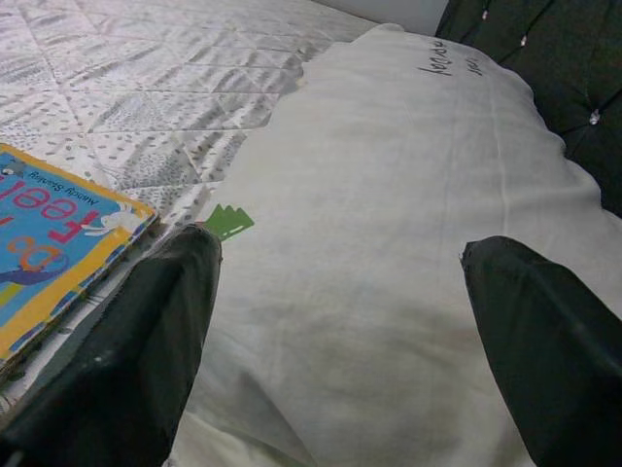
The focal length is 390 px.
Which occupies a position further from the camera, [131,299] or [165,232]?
[165,232]

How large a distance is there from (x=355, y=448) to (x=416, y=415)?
0.04 m

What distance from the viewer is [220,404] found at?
21.4cm

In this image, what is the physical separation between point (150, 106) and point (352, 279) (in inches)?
17.63

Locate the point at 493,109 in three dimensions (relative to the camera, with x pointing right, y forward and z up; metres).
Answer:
(0.152, 0.329, 0.098)

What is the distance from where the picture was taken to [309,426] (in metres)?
0.19

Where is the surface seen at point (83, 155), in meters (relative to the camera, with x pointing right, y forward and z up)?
(-0.242, 0.420, 0.077)

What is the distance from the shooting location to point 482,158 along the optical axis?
26.3cm

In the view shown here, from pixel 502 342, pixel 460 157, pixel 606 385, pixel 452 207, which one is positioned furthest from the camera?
pixel 460 157

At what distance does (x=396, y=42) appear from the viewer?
18.60 inches

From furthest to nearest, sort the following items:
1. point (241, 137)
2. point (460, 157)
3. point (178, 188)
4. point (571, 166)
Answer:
point (241, 137) > point (178, 188) > point (571, 166) > point (460, 157)

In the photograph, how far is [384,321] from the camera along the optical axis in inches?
7.45

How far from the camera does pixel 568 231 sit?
0.737 ft

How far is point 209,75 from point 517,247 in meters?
0.66

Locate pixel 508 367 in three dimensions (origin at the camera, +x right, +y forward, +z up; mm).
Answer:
(42, 83, -29)

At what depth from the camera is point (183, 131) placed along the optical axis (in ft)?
1.67

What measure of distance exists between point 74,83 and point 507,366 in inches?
23.70

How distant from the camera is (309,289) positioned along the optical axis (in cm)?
20.2

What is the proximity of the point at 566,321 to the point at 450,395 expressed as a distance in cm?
13.3

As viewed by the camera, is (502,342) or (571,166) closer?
(502,342)

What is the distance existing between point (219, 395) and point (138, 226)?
206 mm

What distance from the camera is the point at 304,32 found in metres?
0.99

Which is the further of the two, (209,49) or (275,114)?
(209,49)
